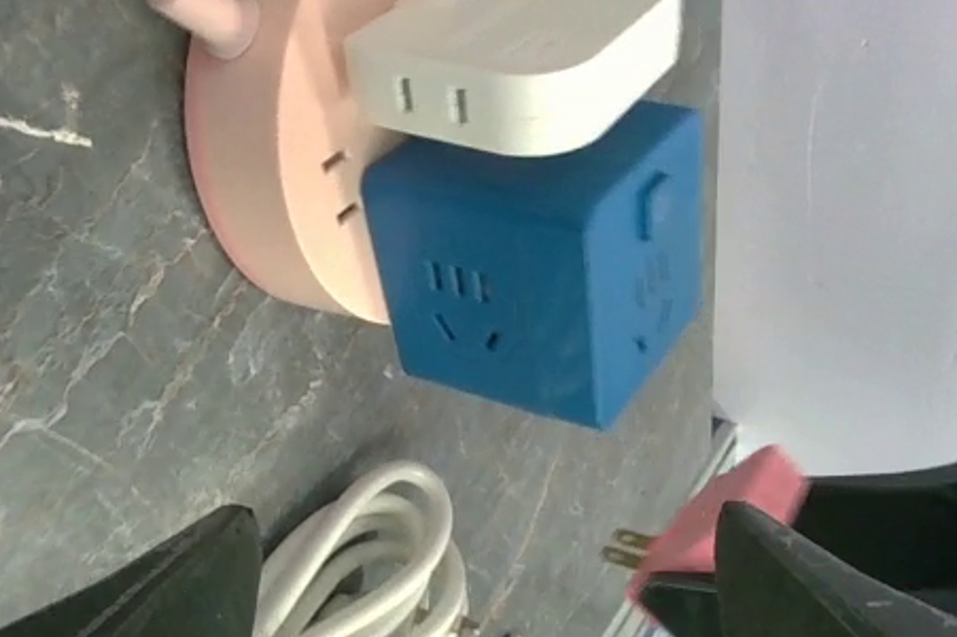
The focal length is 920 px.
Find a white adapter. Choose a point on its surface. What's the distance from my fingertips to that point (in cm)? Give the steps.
Where the fingertips would meet: pixel (482, 521), depth ~ 14.9 cm
White adapter: pixel (514, 47), depth ~ 17.4 cm
Ahead = object depth - fingertip depth = 17.4 - 14.9 = 2.5 cm
Right of the fingertips ~ 0.6 cm
Down from the fingertips ~ -8.7 cm
Total distance = sqrt(ahead**2 + right**2 + down**2) = sqrt(2.5**2 + 0.6**2 + (-8.7)**2) = 9.1 cm
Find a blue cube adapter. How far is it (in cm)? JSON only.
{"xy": [535, 287], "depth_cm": 19.7}
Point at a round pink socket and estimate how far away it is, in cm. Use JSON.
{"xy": [281, 149], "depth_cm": 18.6}
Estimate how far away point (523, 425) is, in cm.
37.3
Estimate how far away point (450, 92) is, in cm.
17.3
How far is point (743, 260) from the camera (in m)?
0.569
